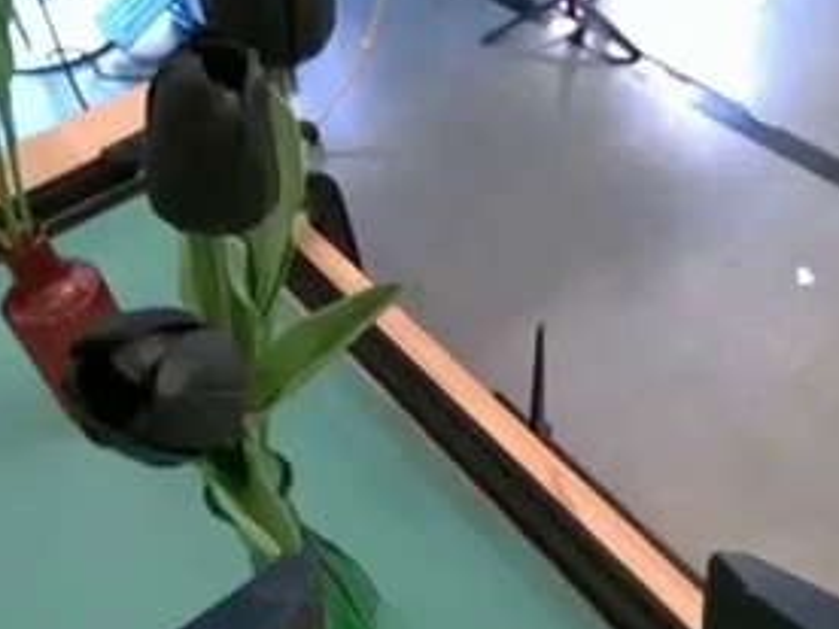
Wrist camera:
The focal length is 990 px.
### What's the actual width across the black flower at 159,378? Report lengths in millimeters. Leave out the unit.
37

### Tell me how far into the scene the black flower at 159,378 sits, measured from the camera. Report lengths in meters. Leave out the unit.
0.185

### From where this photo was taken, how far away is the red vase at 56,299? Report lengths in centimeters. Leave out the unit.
54.1

